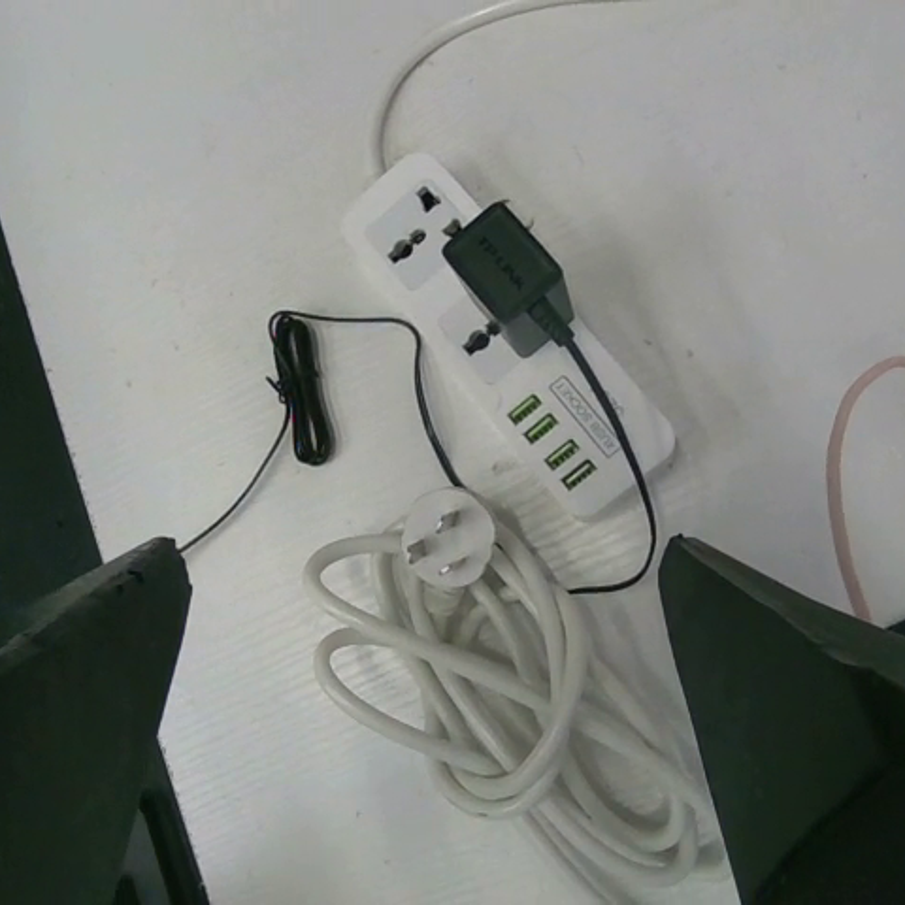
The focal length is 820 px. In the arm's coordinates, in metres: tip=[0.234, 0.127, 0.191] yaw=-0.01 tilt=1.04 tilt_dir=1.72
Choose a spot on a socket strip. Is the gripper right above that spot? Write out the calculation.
Socket strip: pixel (502, 374)
Going straight down, the gripper lands at: (542, 564)
Gap right in the picture ≈ -0.013 m
Gap up in the picture ≈ 0.071 m
Picture right, in the arm's axes = (cos(yaw), sin(yaw)) = (cos(-0.01), sin(-0.01)) = (1.000, -0.010)
Picture up, in the arm's axes = (-sin(yaw), cos(yaw)) = (0.010, 1.000)
Move = gap right · picture right + gap up · picture up = -0.013 · (1.000, -0.010) + 0.071 · (0.010, 1.000) = (-0.012, 0.071) m
Target = tip + move = (0.234, 0.127) + (-0.012, 0.071) = (0.222, 0.198) m
Length of the move = √((-0.012)² + 0.071²) = 0.072 m
Lined up (within 0.02 m)? 0.072 ≥ 0.02, so no
